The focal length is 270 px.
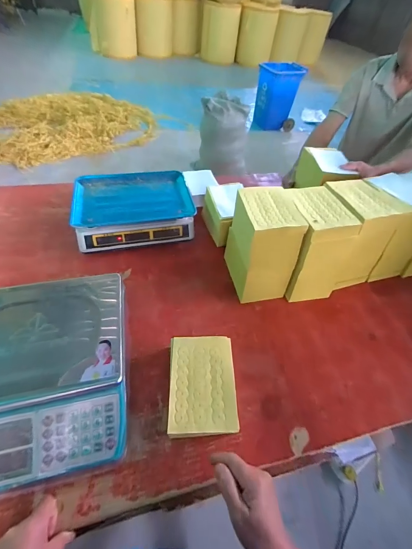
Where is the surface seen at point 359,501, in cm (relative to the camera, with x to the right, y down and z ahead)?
(61.7, 88.3, 126.2)

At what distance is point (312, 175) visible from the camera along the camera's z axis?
87.5 centimetres

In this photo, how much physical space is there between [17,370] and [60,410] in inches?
3.78

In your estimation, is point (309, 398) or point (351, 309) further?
point (351, 309)

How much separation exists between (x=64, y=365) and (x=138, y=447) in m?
0.188

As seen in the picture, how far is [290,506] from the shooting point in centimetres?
114.7

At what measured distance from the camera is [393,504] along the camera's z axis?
1.288 meters

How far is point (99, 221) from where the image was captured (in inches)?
27.83

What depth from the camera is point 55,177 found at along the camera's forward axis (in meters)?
2.239

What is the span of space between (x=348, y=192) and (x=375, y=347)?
369 millimetres

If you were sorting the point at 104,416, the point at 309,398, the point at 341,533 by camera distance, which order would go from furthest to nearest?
1. the point at 341,533
2. the point at 309,398
3. the point at 104,416

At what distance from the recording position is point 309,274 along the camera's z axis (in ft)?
2.084

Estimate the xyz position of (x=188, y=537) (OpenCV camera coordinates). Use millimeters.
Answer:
(-63, 935, 1177)

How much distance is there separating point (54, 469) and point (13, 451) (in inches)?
2.59

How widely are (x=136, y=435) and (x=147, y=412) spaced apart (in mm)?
37

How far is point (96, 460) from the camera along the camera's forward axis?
47.4 cm

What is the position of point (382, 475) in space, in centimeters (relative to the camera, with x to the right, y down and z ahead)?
(76.5, 84.2, 134.1)

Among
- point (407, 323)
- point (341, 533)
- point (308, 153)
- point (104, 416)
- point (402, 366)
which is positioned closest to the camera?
point (104, 416)

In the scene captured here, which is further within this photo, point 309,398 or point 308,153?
point 308,153

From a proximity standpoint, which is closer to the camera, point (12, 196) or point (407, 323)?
point (407, 323)

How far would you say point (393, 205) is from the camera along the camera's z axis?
618 millimetres

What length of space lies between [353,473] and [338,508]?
0.144 meters

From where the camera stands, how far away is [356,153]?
1.044 m
